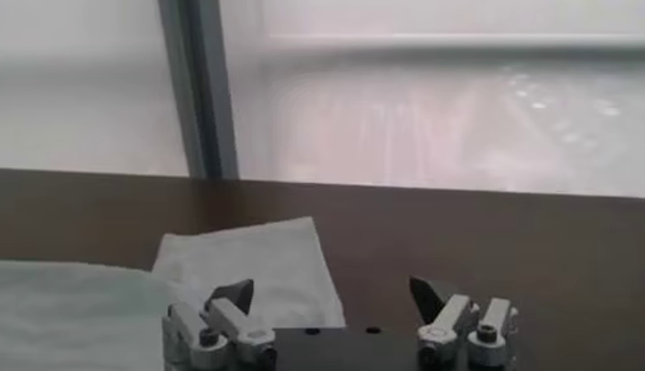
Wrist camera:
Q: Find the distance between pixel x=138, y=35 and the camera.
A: 26.7 inches
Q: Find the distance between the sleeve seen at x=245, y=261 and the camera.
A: 16.7 inches
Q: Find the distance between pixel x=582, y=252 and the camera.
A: 17.4 inches
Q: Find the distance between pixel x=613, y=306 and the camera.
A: 14.6 inches
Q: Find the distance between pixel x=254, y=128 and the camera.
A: 28.0 inches
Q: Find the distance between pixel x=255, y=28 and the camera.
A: 25.9 inches
